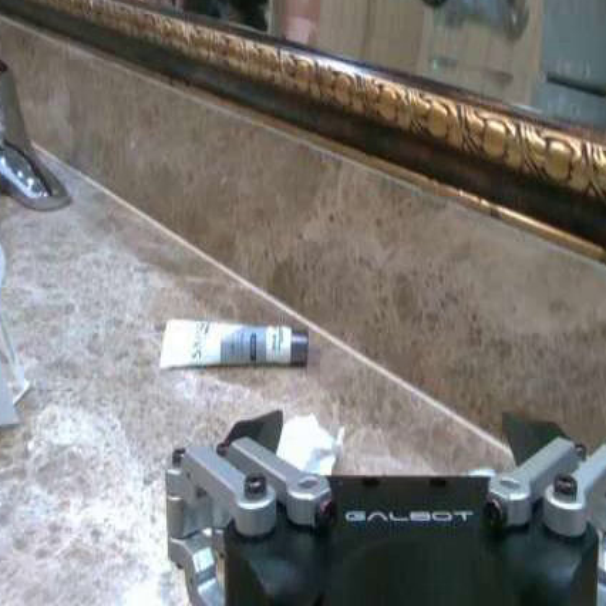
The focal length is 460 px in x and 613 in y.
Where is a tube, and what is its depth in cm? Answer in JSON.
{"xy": [234, 346], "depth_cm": 36.8}
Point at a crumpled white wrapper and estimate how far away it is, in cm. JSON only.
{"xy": [309, 441], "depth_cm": 31.5}
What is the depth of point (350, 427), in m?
0.339
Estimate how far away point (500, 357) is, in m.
0.327
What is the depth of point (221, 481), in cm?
13.4
